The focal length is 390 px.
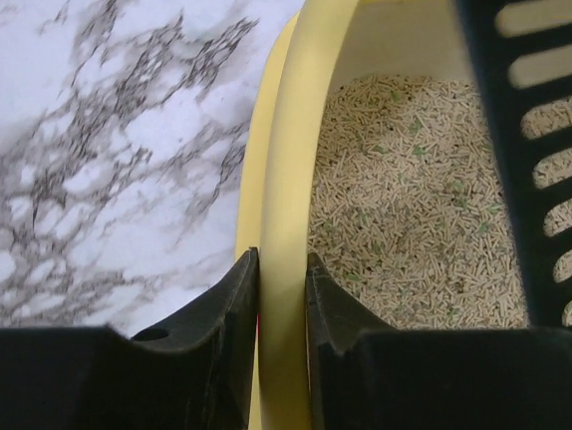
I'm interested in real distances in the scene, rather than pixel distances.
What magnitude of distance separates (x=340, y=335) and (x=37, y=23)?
34.8 cm

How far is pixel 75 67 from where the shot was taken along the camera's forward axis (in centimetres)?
29.5

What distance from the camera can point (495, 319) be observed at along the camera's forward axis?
235 mm

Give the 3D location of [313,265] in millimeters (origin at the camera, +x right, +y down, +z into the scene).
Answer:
(9, 16, 126)

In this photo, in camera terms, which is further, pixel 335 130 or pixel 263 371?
pixel 335 130

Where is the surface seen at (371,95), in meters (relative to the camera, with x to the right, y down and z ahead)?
(0.050, -0.070, 0.226)

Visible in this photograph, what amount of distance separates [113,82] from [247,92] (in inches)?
4.00

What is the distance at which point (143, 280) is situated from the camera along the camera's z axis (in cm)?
27.3

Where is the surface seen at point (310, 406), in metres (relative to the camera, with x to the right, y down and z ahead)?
(0.008, 0.059, 0.121)

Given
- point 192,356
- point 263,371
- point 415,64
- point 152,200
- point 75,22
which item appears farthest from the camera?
point 75,22

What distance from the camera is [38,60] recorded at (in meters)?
0.298

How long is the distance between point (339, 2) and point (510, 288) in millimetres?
203

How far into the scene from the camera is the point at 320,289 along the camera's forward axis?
0.104m

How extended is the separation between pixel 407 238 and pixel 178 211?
0.508 feet

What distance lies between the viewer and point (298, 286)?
0.117 metres

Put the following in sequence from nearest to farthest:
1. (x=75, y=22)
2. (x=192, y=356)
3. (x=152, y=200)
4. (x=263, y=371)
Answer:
1. (x=192, y=356)
2. (x=263, y=371)
3. (x=152, y=200)
4. (x=75, y=22)

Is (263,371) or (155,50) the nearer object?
(263,371)

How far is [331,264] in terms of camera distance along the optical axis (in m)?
0.229

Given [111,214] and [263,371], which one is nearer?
[263,371]

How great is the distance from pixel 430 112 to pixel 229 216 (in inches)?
5.76

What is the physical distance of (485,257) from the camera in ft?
0.774

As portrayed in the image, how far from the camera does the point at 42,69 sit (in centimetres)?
29.7

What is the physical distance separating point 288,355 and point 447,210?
159mm
